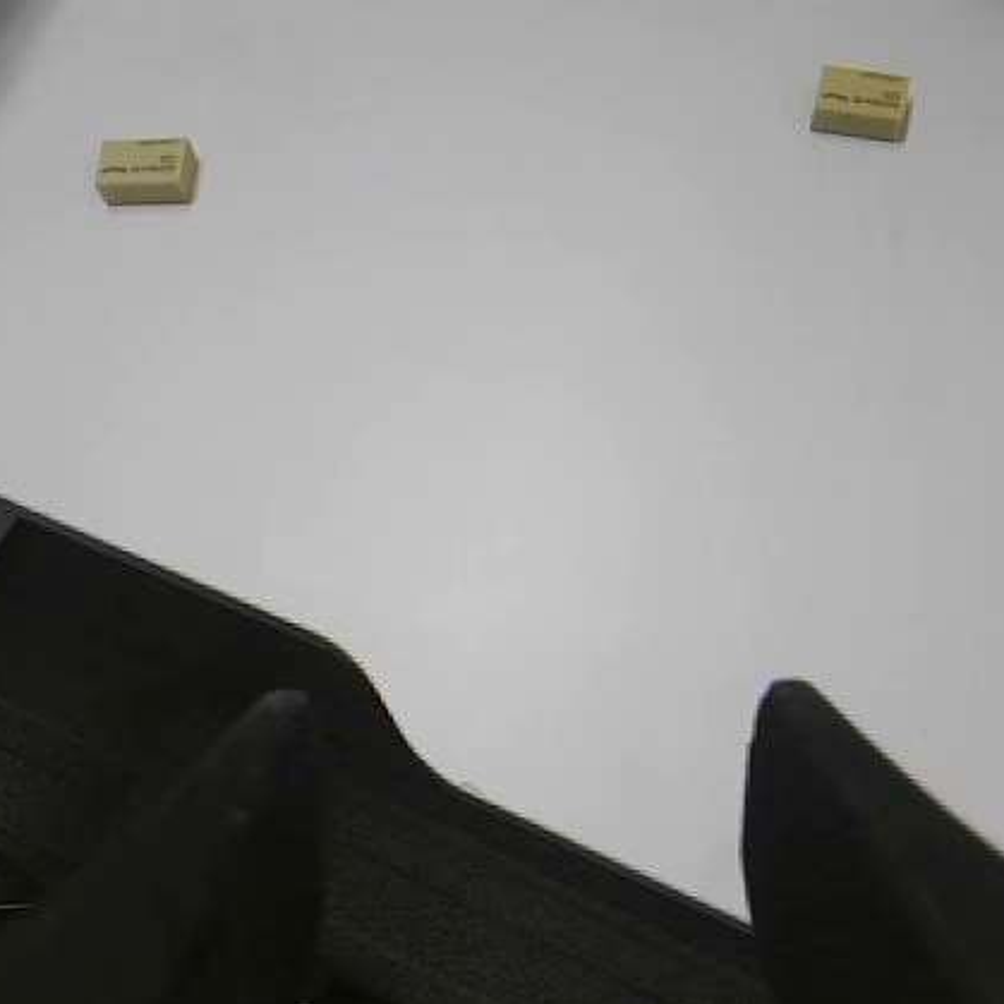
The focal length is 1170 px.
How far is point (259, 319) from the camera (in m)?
0.407
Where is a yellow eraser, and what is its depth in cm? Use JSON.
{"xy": [861, 101], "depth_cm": 41.8}
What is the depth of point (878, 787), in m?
0.096
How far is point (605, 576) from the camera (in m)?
0.357
